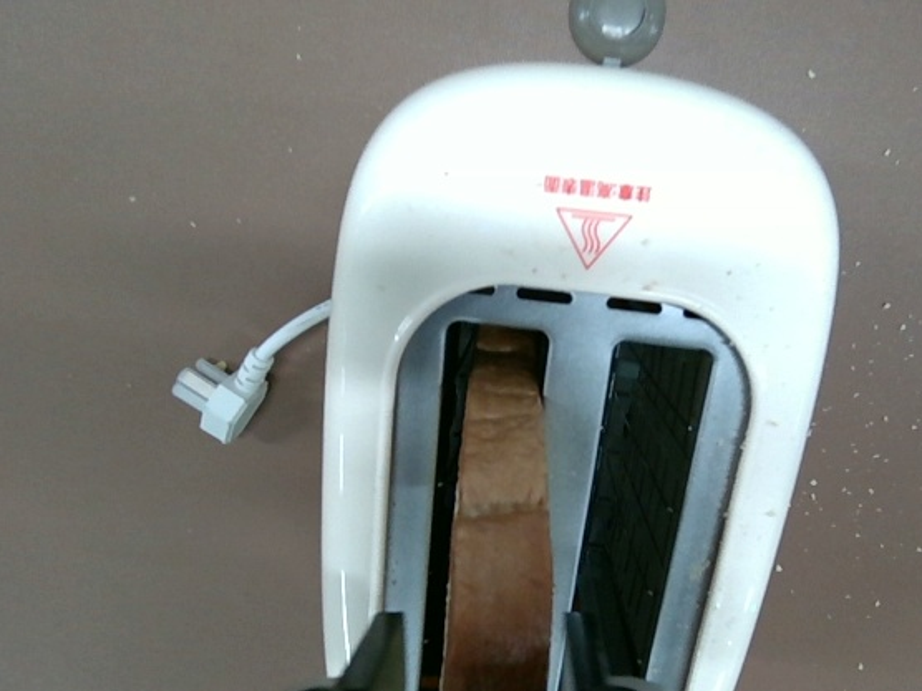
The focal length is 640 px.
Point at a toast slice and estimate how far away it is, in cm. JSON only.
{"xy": [501, 546], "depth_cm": 12.0}
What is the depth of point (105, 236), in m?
0.301
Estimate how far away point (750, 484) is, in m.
0.165
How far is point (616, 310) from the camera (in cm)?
15.6
